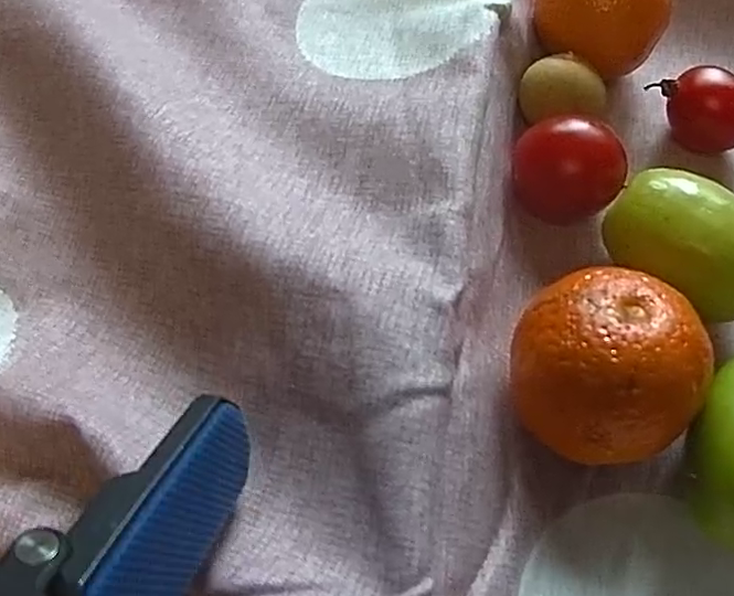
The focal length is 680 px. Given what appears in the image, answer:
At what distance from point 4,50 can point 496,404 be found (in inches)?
7.03

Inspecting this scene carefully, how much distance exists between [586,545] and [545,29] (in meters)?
0.146

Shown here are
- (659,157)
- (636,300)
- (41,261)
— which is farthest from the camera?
(659,157)

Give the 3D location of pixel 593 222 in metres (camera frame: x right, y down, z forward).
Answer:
(0.062, -0.020, 0.178)

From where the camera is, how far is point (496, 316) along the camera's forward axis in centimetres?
15.6

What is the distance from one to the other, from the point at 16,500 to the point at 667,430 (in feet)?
0.439

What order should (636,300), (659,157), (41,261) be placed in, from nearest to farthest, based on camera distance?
(636,300) < (41,261) < (659,157)

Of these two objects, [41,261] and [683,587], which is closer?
[683,587]

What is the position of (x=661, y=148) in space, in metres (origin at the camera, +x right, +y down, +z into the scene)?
(0.092, -0.047, 0.194)

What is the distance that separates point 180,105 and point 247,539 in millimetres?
106

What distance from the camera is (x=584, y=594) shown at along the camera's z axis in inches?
5.04

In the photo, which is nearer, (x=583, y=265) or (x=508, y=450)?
(x=508, y=450)

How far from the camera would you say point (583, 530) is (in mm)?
136

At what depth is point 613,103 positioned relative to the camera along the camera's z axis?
202 mm

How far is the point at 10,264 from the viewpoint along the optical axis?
16.0cm

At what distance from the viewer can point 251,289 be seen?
0.441ft

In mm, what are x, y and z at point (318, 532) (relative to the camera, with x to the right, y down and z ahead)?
(-10, 41, 114)

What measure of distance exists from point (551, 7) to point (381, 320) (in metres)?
0.120

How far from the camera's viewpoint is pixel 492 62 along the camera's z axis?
0.167 metres

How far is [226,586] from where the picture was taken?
4.17 inches

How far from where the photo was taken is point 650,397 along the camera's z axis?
0.388 ft

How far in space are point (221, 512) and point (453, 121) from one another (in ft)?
0.319

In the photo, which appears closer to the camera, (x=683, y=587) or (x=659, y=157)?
(x=683, y=587)
